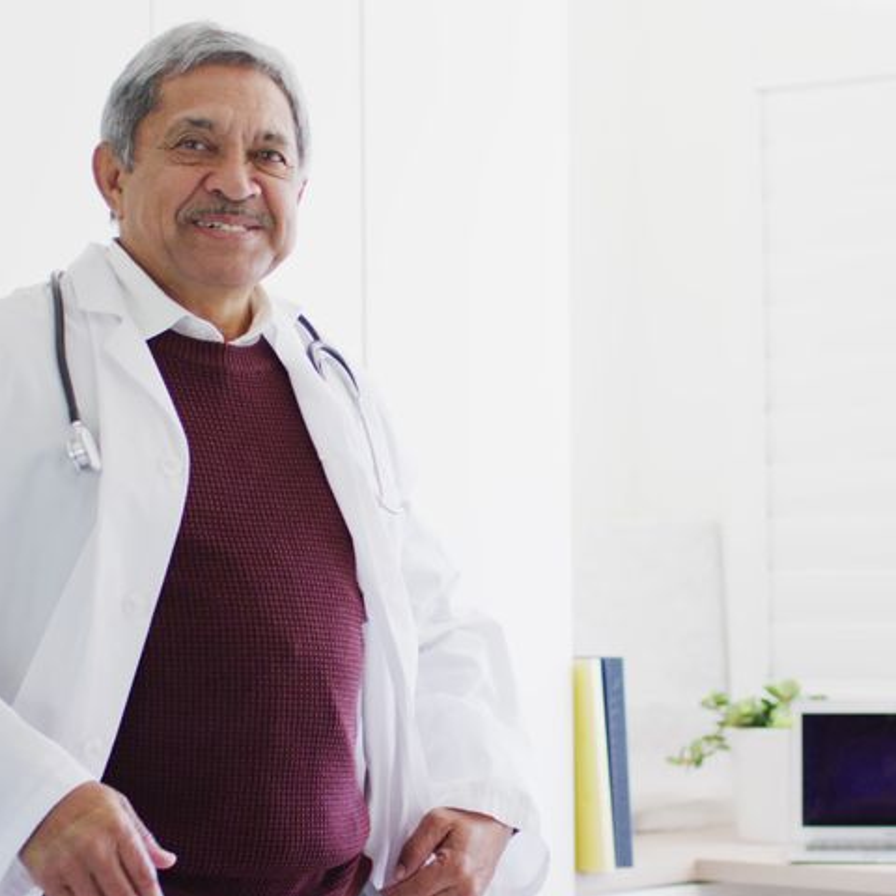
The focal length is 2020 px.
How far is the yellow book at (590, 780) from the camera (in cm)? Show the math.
Opposite edges: (586, 658), (594, 875)
Real size ≈ 30.2 cm
Size in pixels = sqrt((594 - 586)^2 + (875 - 658)^2) = 217 px
Depth = focal length * real size / size in pixels = 2020 * 30.2 / 217 = 281.1 cm
